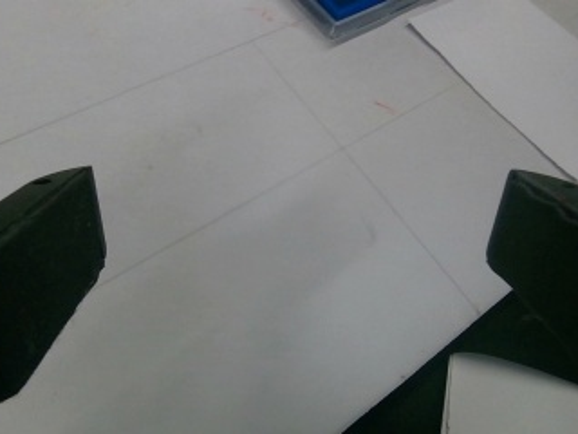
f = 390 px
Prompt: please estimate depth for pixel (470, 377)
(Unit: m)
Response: 0.175 m

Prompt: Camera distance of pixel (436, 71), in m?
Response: 0.250 m

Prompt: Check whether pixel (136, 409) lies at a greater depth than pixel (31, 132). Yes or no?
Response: no

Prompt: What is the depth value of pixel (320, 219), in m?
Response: 0.196 m

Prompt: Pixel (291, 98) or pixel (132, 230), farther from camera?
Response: pixel (291, 98)

